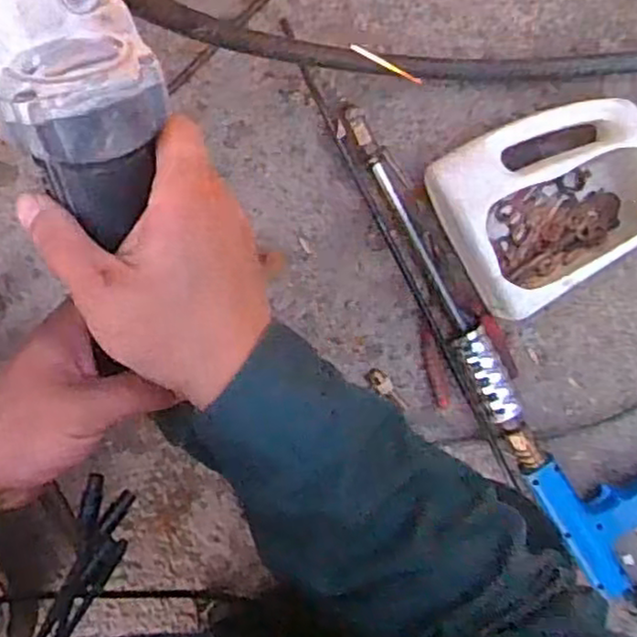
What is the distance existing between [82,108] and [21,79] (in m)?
0.028

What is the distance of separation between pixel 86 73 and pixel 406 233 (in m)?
0.486

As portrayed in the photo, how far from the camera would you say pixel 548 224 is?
2.467 feet

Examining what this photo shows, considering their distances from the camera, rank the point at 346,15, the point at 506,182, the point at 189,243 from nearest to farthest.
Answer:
the point at 189,243
the point at 506,182
the point at 346,15

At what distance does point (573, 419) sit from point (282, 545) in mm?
533

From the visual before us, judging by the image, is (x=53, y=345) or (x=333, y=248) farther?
(x=333, y=248)

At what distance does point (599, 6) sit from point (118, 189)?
2.126 feet

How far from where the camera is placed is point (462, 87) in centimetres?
74.7

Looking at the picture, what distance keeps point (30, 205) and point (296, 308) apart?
0.444m

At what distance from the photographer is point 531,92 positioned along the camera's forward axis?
2.485ft

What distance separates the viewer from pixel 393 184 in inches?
28.55

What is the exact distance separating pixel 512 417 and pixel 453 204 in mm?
237

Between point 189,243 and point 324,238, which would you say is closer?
point 189,243

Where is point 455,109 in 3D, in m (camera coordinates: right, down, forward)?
(0.148, -0.226, 0.748)

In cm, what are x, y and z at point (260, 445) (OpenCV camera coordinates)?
(-2.7, 5.8, 32.6)

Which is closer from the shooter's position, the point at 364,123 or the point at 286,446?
the point at 286,446

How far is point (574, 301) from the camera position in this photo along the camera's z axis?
76.7 cm

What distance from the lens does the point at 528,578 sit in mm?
356

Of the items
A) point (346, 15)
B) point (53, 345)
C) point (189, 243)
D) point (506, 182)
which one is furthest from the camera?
point (346, 15)

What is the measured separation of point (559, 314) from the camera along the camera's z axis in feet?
2.525

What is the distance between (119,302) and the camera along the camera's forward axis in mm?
306

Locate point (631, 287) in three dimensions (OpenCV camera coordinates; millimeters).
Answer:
(346, -35, 772)

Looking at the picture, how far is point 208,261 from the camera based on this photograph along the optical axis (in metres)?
0.311
